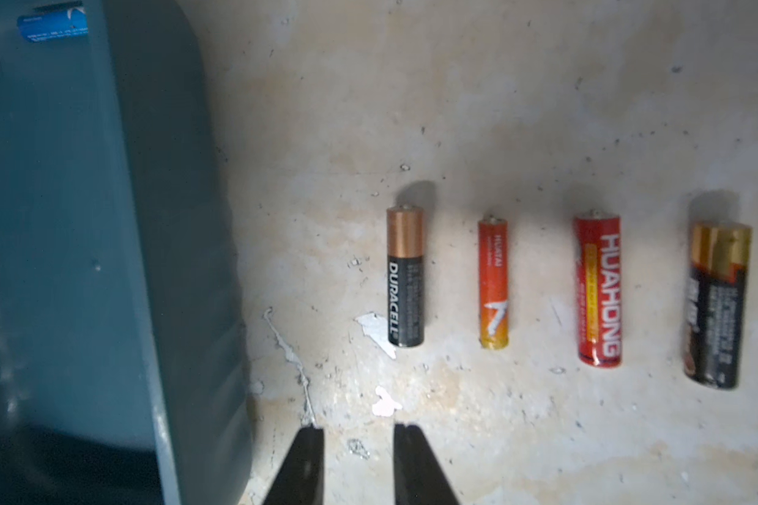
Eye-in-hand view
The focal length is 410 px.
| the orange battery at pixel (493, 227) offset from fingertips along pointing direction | 6.4 cm |
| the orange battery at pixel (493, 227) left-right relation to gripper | right |
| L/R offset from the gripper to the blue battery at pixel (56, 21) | 12.2 cm to the left |
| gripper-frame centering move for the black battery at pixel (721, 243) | 11.1 cm to the right, then 2.5 cm up |
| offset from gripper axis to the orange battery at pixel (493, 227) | 4.8 cm to the right, then 2.2 cm up |
